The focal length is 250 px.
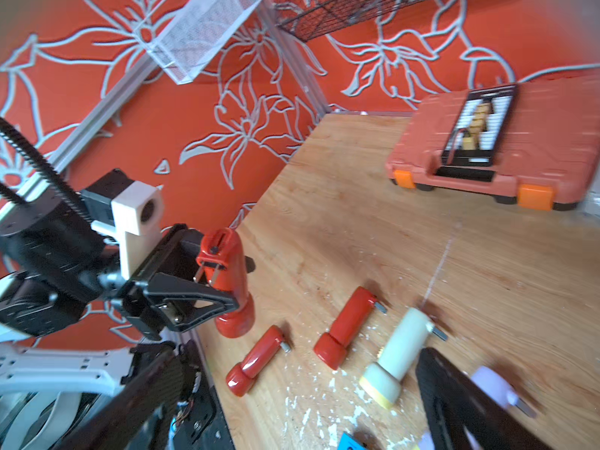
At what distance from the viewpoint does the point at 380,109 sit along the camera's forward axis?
714mm

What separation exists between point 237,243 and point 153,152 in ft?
1.867

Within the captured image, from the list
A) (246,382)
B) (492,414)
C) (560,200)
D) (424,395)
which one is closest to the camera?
(492,414)

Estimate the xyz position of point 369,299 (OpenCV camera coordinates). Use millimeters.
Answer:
(109, 109, 400)

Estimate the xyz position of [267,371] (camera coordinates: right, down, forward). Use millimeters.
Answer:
(-59, 251, 469)

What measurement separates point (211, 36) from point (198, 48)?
43 mm

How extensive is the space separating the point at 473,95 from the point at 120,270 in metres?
0.559

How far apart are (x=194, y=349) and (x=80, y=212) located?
1.569 ft

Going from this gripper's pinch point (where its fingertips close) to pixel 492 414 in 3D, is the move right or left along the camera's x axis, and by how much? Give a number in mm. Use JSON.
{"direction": "right", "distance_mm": 49}

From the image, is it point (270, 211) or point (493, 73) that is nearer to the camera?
point (493, 73)

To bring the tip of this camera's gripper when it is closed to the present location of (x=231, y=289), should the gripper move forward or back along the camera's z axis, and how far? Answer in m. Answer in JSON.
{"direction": "forward", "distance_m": 0.141}

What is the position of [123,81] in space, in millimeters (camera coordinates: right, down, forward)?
(-415, -313, 581)

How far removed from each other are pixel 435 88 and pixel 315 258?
438mm

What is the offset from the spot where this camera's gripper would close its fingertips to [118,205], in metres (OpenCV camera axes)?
(-0.143, -0.063, 0.102)

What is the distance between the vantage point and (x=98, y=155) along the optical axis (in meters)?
0.599

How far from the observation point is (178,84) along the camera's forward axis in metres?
0.649

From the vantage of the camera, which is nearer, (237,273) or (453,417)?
(453,417)

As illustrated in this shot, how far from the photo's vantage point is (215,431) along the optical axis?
0.465 m

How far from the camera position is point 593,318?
0.275 metres

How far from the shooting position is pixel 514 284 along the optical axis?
12.93 inches

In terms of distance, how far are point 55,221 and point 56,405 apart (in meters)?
0.806

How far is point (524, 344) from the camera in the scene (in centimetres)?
29.5

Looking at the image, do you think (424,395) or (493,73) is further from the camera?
(493,73)

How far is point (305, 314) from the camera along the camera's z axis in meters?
0.486

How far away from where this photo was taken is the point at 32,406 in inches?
30.97

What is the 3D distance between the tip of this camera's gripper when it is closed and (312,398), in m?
0.364

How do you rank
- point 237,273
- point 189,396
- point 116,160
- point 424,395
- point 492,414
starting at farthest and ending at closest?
point 116,160 → point 189,396 → point 237,273 → point 424,395 → point 492,414
